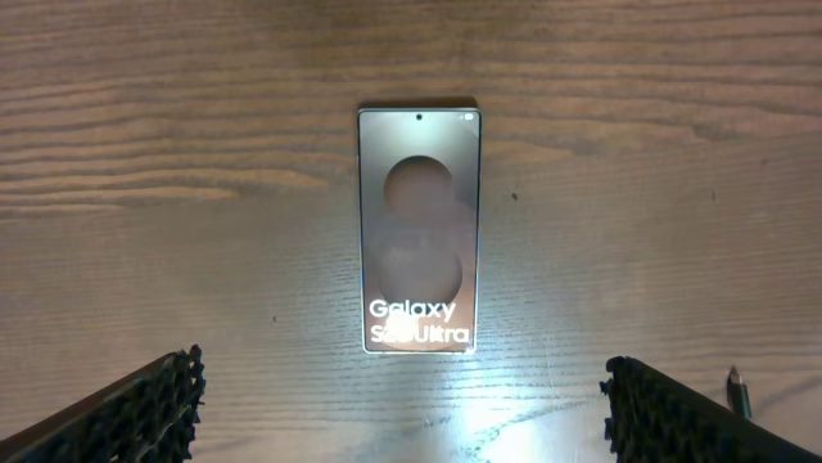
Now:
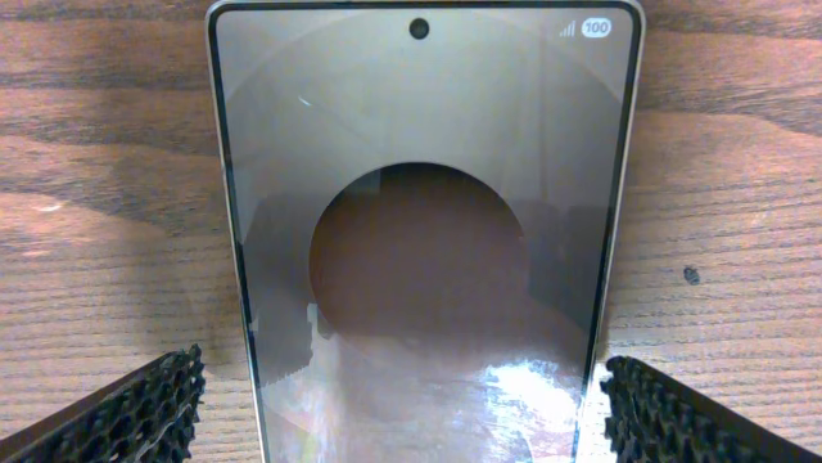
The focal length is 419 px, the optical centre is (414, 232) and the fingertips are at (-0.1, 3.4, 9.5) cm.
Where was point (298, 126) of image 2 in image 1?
[382, 145]
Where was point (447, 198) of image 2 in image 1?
[428, 166]
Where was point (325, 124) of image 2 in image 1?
[390, 144]
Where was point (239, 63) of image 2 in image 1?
[365, 127]
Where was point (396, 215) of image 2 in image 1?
[412, 173]
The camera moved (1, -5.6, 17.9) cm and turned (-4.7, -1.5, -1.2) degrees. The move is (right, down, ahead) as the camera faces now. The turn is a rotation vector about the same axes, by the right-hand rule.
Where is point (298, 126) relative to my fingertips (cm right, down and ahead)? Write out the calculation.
Same point in image 1: (382, 145)
Lens distortion: small
Without the rotation = (382, 145) rotated by (4.7, 1.5, 1.2) degrees = (395, 108)
Shift in x = 395 − 298 = 97 px
Pixels from centre = 395 − 414 = -19 px
Depth = (focal length × move right − pixels from centre × move ahead) ÷ shift = (419 × 1 − (-19) × 17.9) ÷ 97 = (419 − (-340.1)) ÷ 97 = 759.1 ÷ 97 = 7.8 cm
Right of the camera = (x − centre x) × depth ÷ focal length = (298 − 414) × 7.8 ÷ 419 = -2.2 cm
Down from the camera = (y − centre y) × depth ÷ focal length = (126 − 232) × 7.8 ÷ 419 = -2.0 cm
From the fingertips = (right, down, depth) − fingertips = (-2.2, -2.0, 7.8) − (-0.1, 3.4, 9.5) = (-2.1, -5.4, -1.7) cm
Between the fingers? no
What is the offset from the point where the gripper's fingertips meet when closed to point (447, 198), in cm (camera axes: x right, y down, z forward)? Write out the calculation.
Same point in image 1: (428, 166)
Lens distortion: small
Without the rotation = (428, 166) rotated by (4.7, 1.5, 1.2) degrees = (441, 131)
Shift in y = 131 − 198 = -67 px
Pixels from centre = 131 − 232 = -101 px
Depth = (focal length × move down − pixels from centre × move ahead) ÷ shift = (419 × (-5.6) − (-101) × 17.9) ÷ (-67) = (-2346.4 − (-1807.9)) ÷ (-67) = -538.5 ÷ (-67) = 8.0 cm
Right of the camera = (x − centre x) × depth ÷ focal length = (447 − 414) × 8.0 ÷ 419 = 0.6 cm
Down from the camera = (y − centre y) × depth ÷ focal length = (198 − 232) × 8.0 ÷ 419 = -0.6 cm
From the fingertips = (right, down, depth) − fingertips = (0.6, -0.6, 8.0) − (-0.1, 3.4, 9.5) = (0.7, -4.0, -1.5) cm
Between the fingers? no
